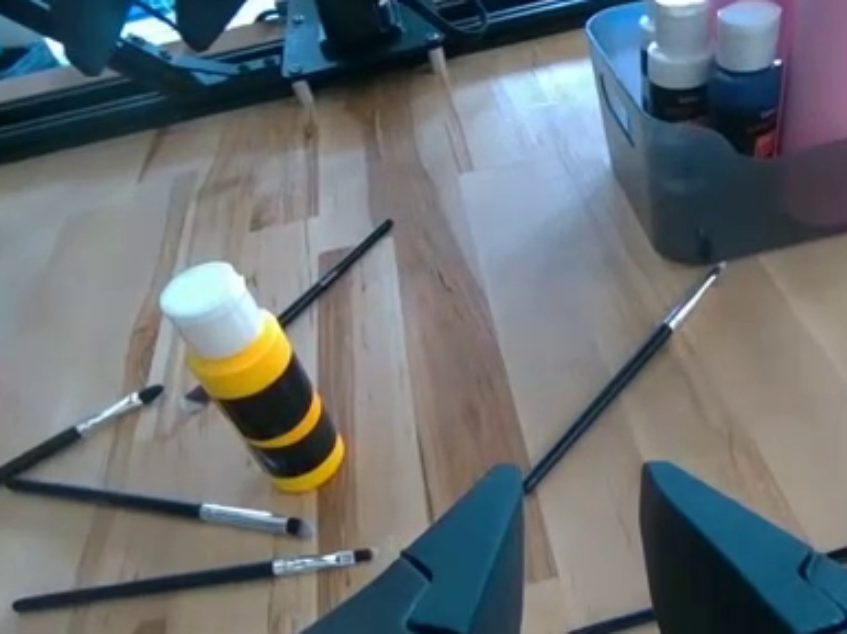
Q1. What's the lateral misalignment of the grey tray near [742, 198] relative to the jaws, in centimetres?
A1. right by 8.7 centimeters

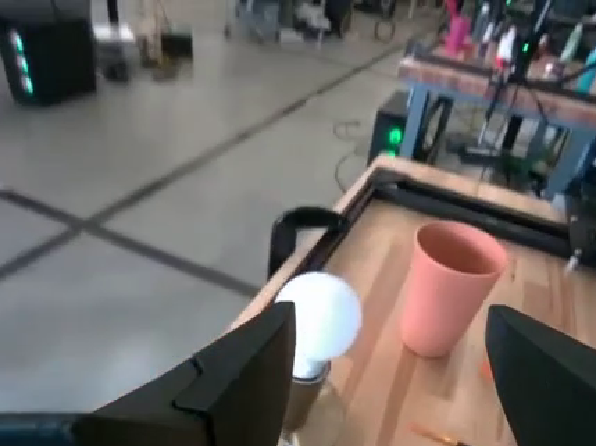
Q2. What's the lateral misalignment of the orange cup near [452, 284] relative to the jaws, in centimetres?
A2. right by 7.4 centimeters

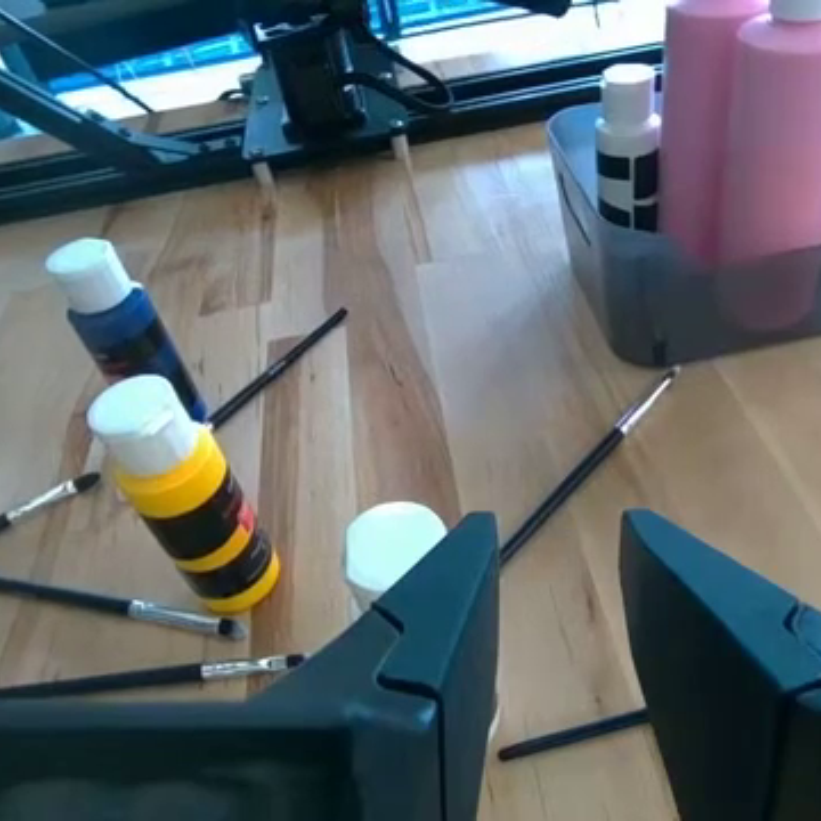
Q3. What's the lateral misalignment of the white-capped bottle near [395, 548] relative to the jaws, in centimetres?
A3. left by 3.6 centimeters

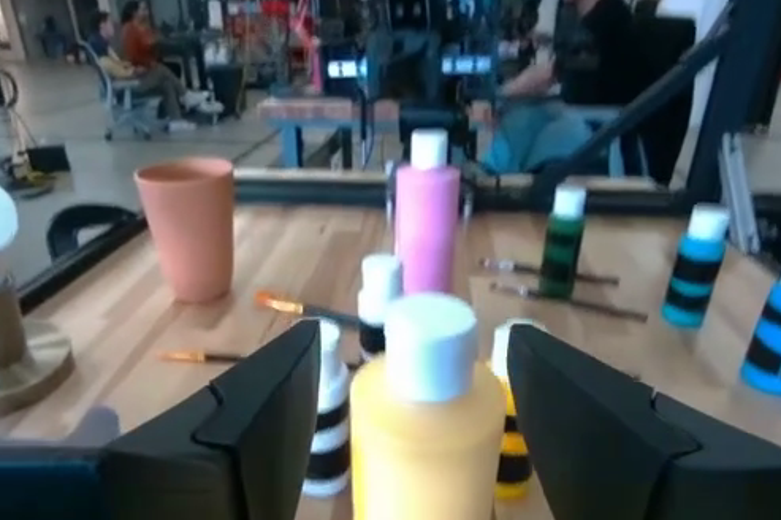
Q4. What's the lateral misalignment of the yellow bottle near [426, 412] relative to the jaws, in centimetres?
A4. right by 0.6 centimeters

